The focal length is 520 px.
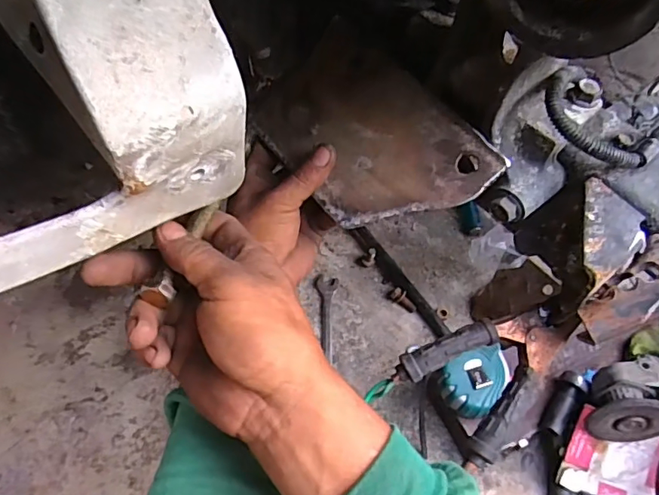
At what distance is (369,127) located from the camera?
394 millimetres

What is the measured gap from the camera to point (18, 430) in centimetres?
70.2

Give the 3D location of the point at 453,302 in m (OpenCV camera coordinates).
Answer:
(0.196, 0.088, 0.822)

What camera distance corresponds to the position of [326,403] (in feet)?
0.835

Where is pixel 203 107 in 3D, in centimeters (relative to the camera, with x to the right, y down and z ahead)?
(-5.0, -5.5, 20.6)

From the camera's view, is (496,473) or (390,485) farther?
(496,473)

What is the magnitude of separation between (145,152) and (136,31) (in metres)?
0.045

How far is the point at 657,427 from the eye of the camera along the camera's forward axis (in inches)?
23.97

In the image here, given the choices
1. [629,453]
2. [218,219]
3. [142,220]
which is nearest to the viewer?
[142,220]

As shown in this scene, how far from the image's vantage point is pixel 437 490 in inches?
9.99

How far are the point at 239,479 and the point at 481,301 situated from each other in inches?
22.36

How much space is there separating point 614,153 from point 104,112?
310 mm

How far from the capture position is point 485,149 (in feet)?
1.179

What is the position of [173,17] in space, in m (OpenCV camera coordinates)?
(-0.060, -0.088, 0.199)

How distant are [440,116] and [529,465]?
1.717 ft

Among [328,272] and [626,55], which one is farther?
[626,55]

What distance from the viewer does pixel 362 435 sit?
0.834 ft

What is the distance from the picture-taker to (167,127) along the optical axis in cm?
20.1

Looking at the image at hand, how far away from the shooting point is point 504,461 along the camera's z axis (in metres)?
0.681

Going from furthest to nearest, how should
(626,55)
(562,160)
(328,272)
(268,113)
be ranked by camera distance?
(626,55)
(328,272)
(268,113)
(562,160)

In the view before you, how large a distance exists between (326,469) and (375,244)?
60.3 cm

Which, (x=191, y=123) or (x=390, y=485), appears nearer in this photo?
(x=191, y=123)

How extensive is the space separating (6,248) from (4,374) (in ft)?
2.156
